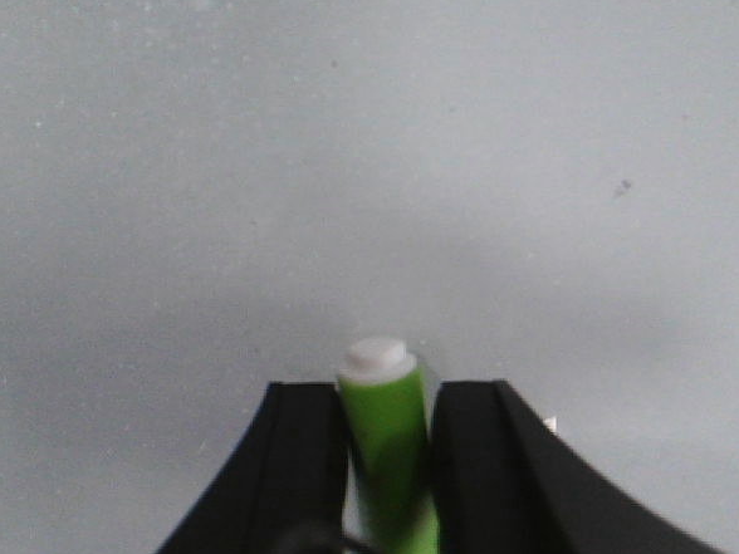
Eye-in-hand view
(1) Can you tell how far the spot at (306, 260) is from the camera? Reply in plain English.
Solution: It's 123mm away.
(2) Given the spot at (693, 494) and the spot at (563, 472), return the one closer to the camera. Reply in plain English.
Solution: The spot at (563, 472), by the look of it.
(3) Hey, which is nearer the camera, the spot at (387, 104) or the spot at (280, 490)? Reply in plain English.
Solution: The spot at (280, 490), it seems.
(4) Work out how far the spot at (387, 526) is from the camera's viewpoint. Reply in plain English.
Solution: Its depth is about 114mm.
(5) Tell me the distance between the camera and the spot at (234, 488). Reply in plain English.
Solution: That's 86mm.
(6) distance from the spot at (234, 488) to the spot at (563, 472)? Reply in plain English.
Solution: The distance is about 45mm.
